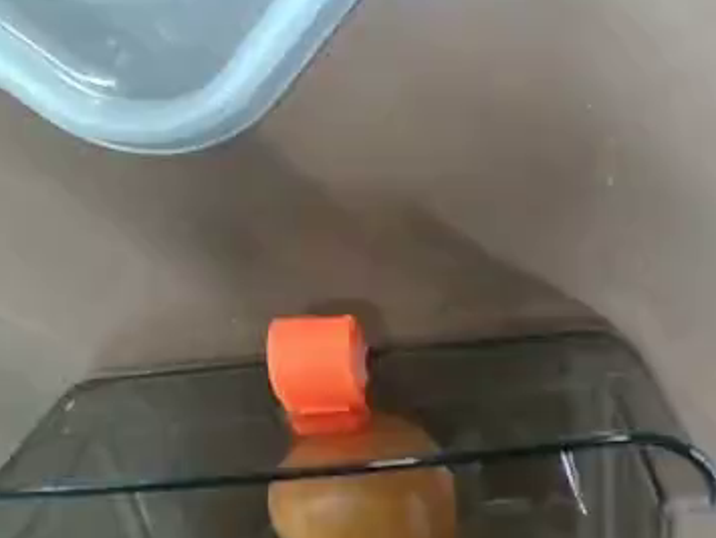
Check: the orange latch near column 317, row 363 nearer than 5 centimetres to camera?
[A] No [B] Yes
A
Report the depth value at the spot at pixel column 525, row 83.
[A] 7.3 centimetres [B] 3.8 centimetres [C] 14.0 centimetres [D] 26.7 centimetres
C
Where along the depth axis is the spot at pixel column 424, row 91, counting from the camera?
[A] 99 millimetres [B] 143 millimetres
B
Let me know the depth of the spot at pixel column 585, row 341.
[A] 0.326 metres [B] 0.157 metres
B
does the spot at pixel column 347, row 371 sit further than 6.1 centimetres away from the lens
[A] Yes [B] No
A
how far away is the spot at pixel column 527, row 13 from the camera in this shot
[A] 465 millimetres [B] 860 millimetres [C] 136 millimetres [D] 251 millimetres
C
